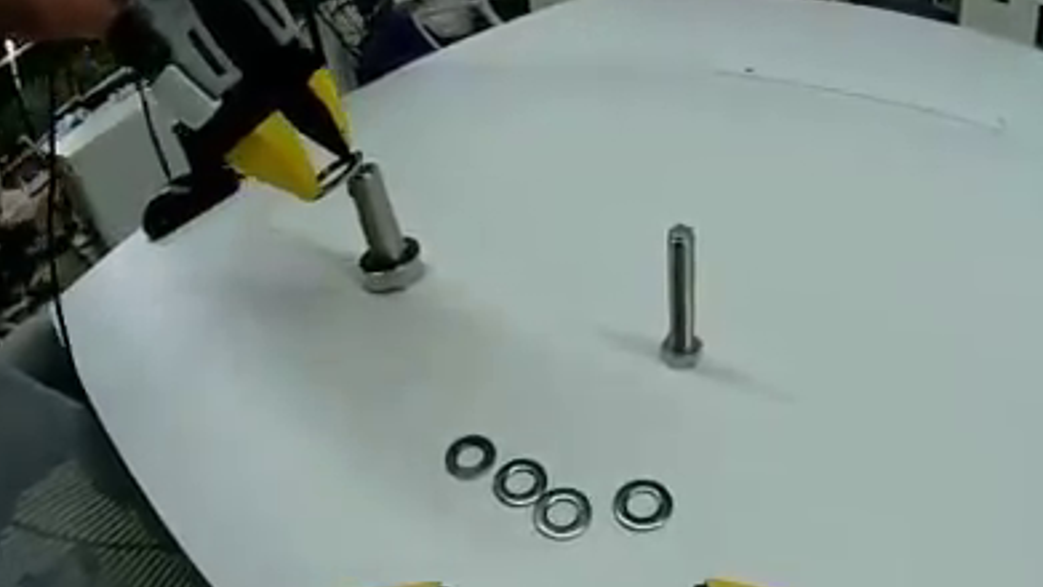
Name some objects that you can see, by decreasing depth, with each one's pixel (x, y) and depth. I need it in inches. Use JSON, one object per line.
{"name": "metal bolt", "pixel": [390, 257], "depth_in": 11.6}
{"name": "metal bolt", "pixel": [681, 348], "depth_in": 8.9}

